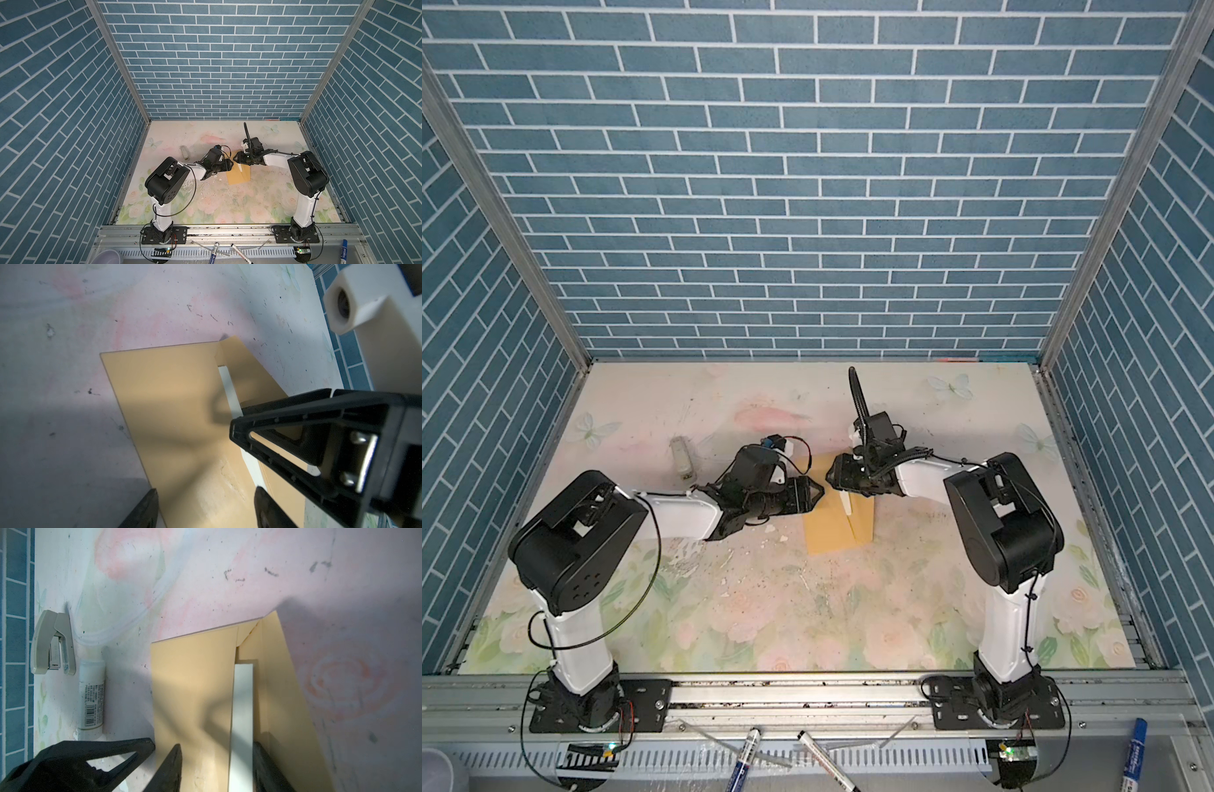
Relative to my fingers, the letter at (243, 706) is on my right.
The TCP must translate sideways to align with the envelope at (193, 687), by 15 mm to the left.
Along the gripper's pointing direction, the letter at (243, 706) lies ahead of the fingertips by 13 mm.
